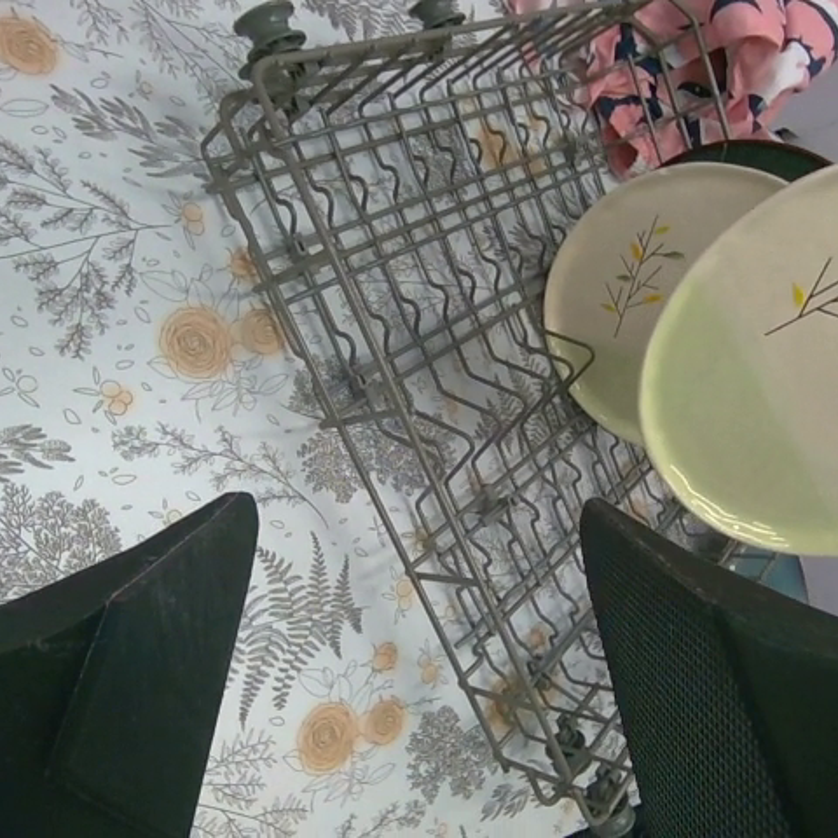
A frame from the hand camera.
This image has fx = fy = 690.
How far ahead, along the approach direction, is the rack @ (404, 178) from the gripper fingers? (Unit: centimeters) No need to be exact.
Around 34 cm to go.

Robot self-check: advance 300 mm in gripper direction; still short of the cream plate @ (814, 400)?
no

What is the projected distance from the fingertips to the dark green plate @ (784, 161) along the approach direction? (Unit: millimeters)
Around 347 mm to go.

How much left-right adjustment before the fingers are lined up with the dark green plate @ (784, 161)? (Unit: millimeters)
Close to 245 mm to the right.

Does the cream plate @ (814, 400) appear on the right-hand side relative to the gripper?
yes

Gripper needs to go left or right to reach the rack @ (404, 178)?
Left, that's it.

